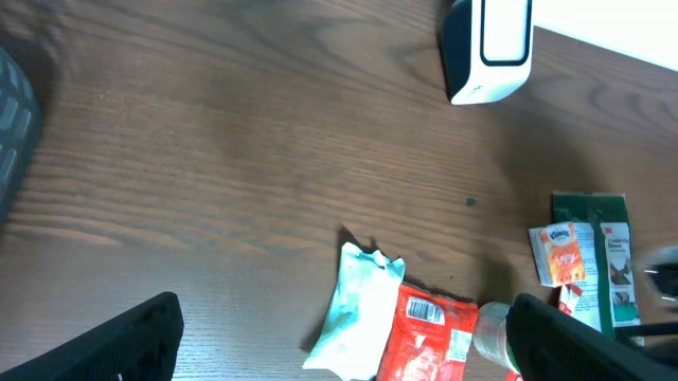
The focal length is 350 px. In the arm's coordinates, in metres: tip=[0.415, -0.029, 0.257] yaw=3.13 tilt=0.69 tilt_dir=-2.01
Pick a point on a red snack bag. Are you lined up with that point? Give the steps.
Red snack bag: pixel (434, 321)
Spot straight below the gripper: (252, 263)
Error right in the picture ≈ 0.188 m
Error up in the picture ≈ -0.059 m
Picture right, in the arm's axes = (cos(yaw), sin(yaw)) = (cos(3.13), sin(3.13)) = (-1.000, 0.012)
Picture up, in the arm's axes = (-sin(yaw), cos(yaw)) = (-0.012, -1.000)
Move = error right * picture right + error up * picture up = 0.188 * (-1.000, 0.012) + (-0.059) * (-0.012, -1.000) = (-0.187, 0.061) m
New position = tip + move = (0.415, -0.029) + (-0.187, 0.061) = (0.228, 0.032) m
Distance to move = sqrt((-0.187)^2 + 0.061^2) = 0.197 m
Lined up (within 0.02 m)? 0.197 >= 0.02, so no
